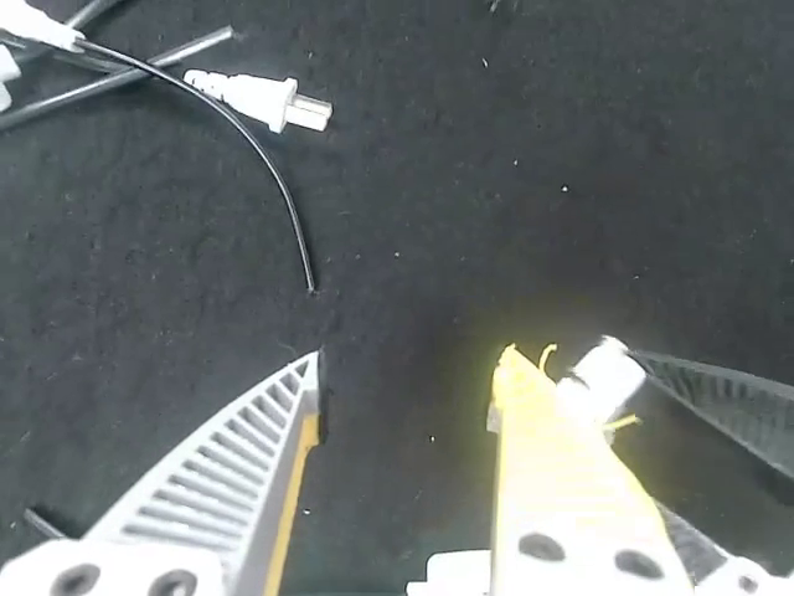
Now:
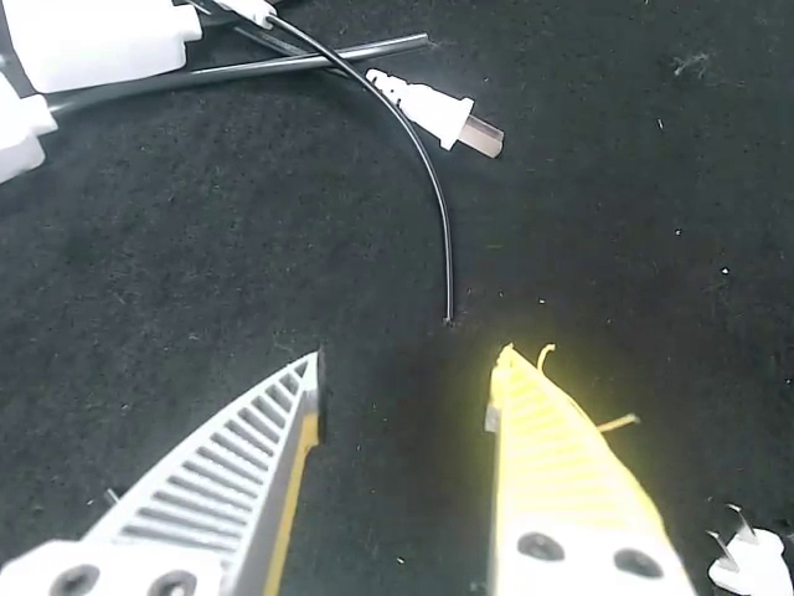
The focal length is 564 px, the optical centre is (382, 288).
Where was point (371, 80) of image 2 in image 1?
[190, 82]
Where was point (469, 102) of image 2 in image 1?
[292, 81]
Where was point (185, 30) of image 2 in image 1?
[4, 72]
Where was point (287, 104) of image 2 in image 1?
[120, 120]
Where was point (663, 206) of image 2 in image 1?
[497, 141]
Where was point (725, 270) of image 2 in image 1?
[564, 187]
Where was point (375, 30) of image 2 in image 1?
[193, 28]
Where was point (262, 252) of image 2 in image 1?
[124, 266]
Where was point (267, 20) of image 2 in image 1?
[76, 45]
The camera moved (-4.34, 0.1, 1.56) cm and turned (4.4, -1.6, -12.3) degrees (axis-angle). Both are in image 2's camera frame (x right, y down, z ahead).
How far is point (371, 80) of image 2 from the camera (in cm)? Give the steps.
Same point in image 1: (190, 82)
Lens distortion: small
Corrected for the turn = (190, 82) rotated by (-4.4, 1.6, 12.3) degrees = (254, 98)
Shift in x = 254 − 371 = -117 px
Pixels from centre = 254 − 382 = -128 px
Depth = (focal length × move right − pixels from centre × move ahead) / shift = (564 × (-4.34) − (-128) × 1.56) / (-117) = (-2447.76 − (-199.68)) / (-117) = -2248.08 / (-117) = 19.2 cm
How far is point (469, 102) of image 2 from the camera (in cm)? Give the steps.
Same point in image 1: (292, 81)
Lens distortion: small
Corrected for the turn = (292, 81) rotated by (-4.4, 1.6, 12.3) degrees = (350, 117)
Shift in x = 350 − 469 = -119 px
Pixels from centre = 350 − 382 = -32 px
Depth = (focal length × move right − pixels from centre × move ahead) / shift = (564 × (-4.34) − (-32) × 1.56) / (-119) = (-2447.76 − (-49.92)) / (-119) = -2397.84 / (-119) = 20.1 cm
